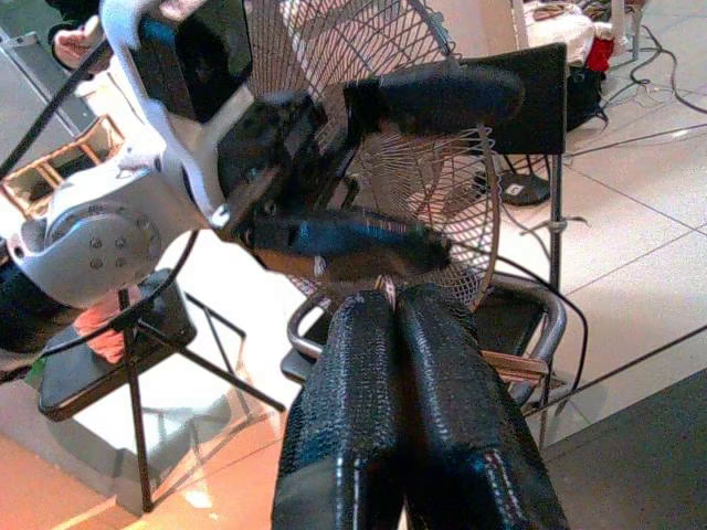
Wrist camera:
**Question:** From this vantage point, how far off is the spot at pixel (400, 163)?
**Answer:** about 43.4 cm

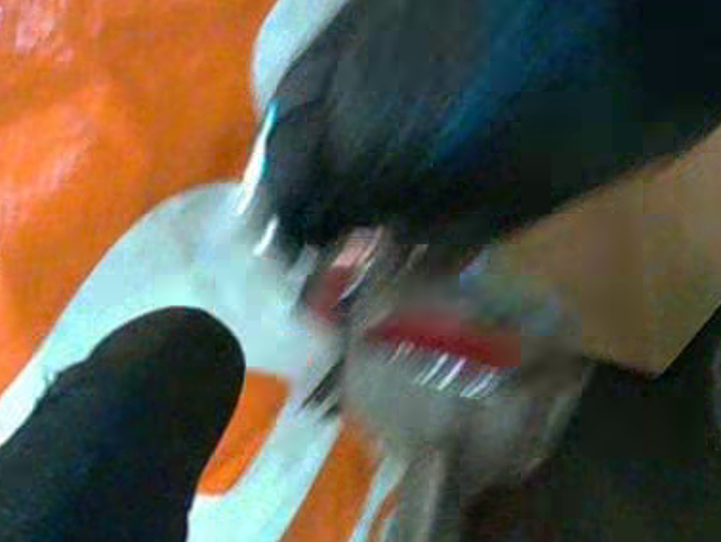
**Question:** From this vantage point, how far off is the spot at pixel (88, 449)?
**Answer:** about 6.9 cm

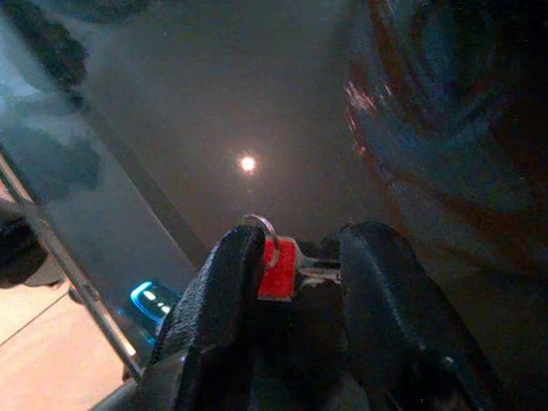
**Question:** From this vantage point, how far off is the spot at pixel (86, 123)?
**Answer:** about 13.8 cm

